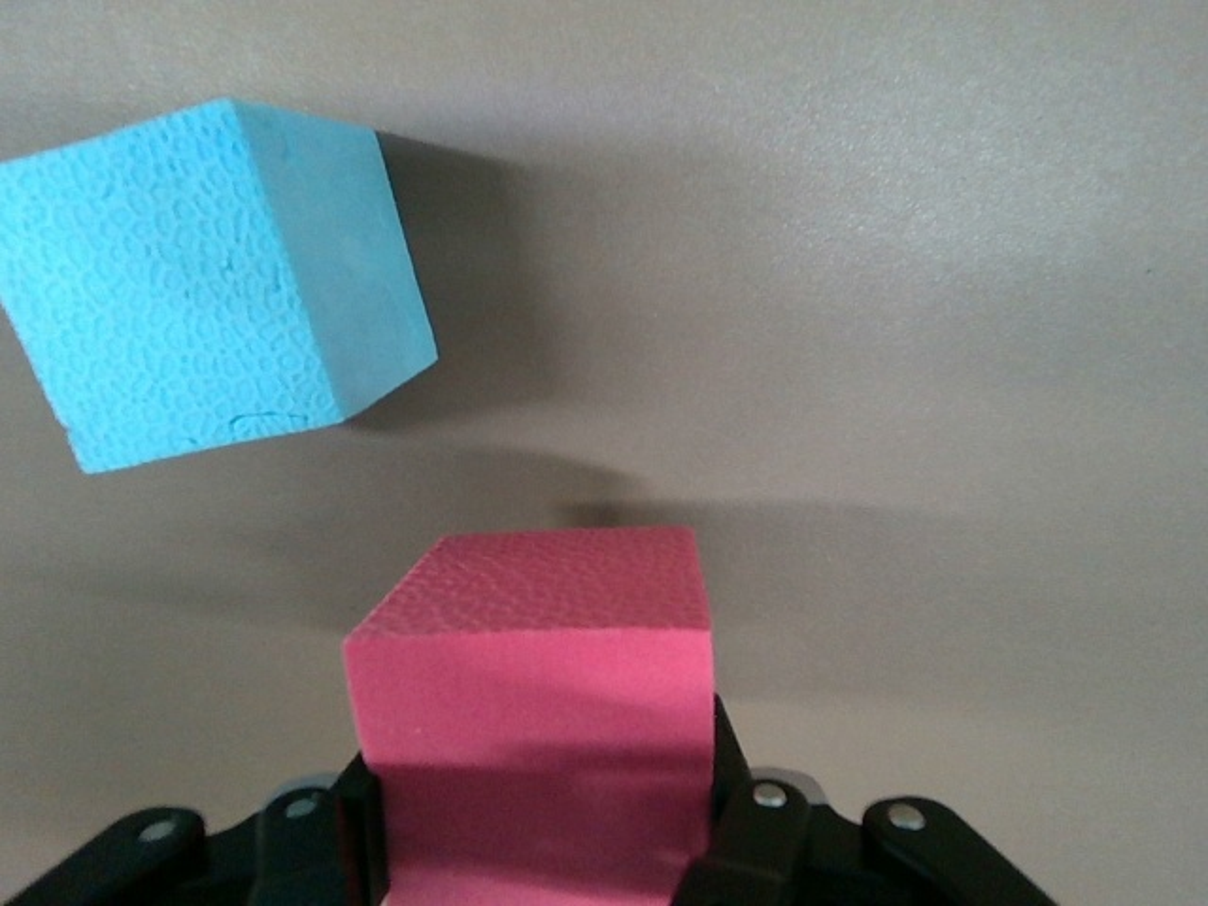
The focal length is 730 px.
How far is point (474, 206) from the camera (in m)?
0.182
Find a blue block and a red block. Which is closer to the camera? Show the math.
Blue block: pixel (210, 284), depth ≈ 13.0 cm
Red block: pixel (538, 682), depth ≈ 10.8 cm
Depths: 10.8 < 13.0
Closer to the camera: red block
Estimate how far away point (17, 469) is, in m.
0.219
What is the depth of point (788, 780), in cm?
11.4
